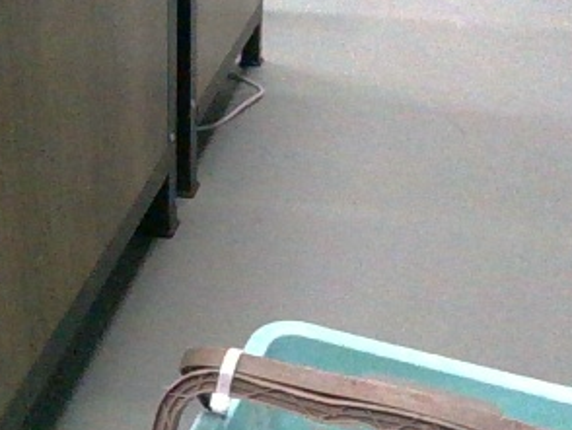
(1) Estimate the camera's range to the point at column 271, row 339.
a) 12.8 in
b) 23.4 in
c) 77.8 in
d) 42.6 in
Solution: b)
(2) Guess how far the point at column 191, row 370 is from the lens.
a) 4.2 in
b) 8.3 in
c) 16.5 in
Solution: c)
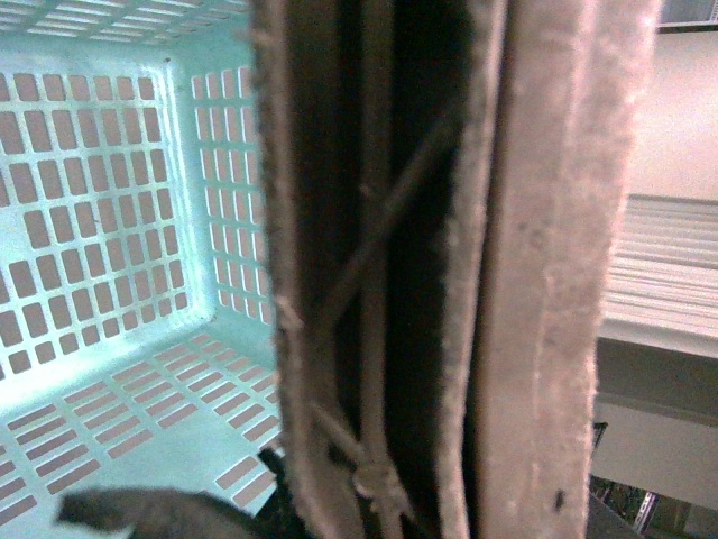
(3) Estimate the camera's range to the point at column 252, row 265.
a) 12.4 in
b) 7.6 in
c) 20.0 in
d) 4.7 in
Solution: a)
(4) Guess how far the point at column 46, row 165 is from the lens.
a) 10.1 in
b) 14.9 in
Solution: a)
